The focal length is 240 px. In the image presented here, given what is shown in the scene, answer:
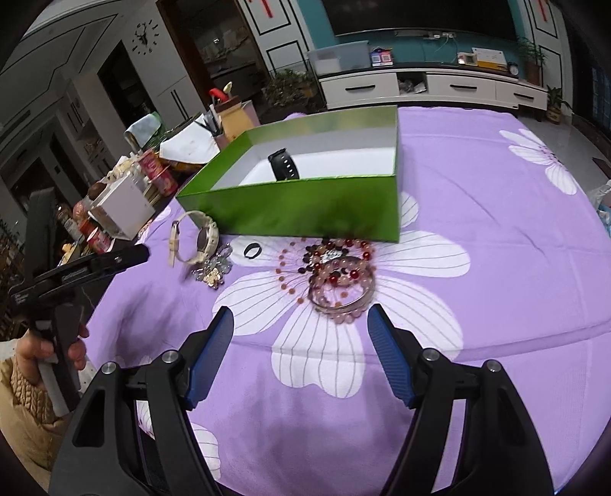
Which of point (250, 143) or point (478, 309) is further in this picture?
point (250, 143)

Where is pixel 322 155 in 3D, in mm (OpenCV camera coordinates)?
(34, -156, 376)

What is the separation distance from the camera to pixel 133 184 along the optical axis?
1.382 ft

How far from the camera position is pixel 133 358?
8.37 inches

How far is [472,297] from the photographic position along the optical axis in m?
0.152

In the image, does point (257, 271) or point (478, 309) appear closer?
point (478, 309)

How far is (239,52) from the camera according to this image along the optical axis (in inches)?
114.28

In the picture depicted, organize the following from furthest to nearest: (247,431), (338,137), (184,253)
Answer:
(338,137)
(184,253)
(247,431)

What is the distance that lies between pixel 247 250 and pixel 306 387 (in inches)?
6.76

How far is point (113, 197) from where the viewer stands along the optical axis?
380 millimetres

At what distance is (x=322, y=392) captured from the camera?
0.482 ft

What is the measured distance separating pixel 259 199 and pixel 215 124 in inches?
17.31

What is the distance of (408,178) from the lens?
0.274 metres

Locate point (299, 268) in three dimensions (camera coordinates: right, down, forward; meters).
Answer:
(-0.003, 0.020, 0.232)

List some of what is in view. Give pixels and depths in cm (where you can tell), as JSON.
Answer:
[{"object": "green box", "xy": [306, 208], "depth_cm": 22.2}, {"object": "TV cabinet", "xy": [432, 86], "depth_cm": 125.3}, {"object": "small black ring", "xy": [252, 250]}, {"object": "cream watch", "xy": [193, 237]}, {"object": "gold flower charm", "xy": [214, 273], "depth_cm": 24.9}, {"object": "black watch", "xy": [283, 164], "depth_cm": 28.0}]

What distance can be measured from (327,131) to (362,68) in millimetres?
1615

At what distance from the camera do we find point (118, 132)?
8.102 feet

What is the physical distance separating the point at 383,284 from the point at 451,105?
194.7cm
